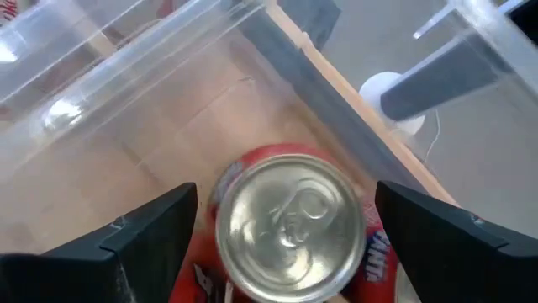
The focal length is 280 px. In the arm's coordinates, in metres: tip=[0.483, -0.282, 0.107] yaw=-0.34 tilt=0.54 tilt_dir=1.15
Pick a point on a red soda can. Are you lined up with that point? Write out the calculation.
Red soda can: pixel (289, 227)
Going straight down, the gripper lands at: (293, 197)
Error right in the picture ≈ -0.003 m
Error up in the picture ≈ -0.010 m
Picture right, in the arm's axes = (cos(yaw), sin(yaw)) = (cos(-0.34), sin(-0.34)) = (0.943, -0.333)
Picture up, in the arm's axes = (-sin(yaw), cos(yaw)) = (0.333, 0.943)
Move = error right × picture right + error up × picture up = -0.003 × (0.943, -0.333) + (-0.010) × (0.333, 0.943) = (-0.006, -0.008) m
New position = tip + move = (0.483, -0.282) + (-0.006, -0.008) = (0.477, -0.290) m
Distance to move = √((-0.006)² + (-0.008)²) = 0.010 m
Lined up (within 0.02 m)? 0.010 < 0.02, so yes
